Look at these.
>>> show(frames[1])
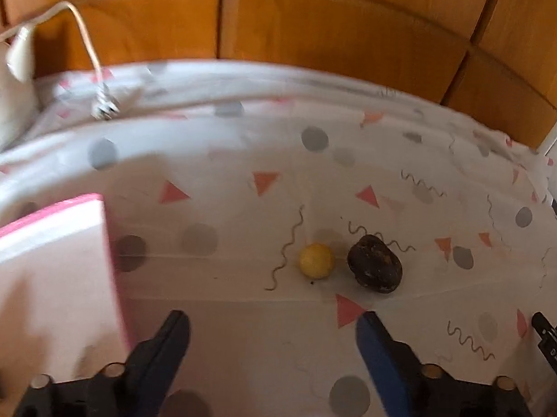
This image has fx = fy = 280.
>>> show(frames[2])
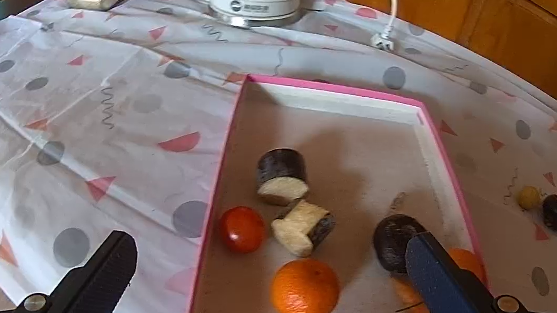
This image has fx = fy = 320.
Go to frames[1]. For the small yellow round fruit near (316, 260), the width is 1.0 inches.
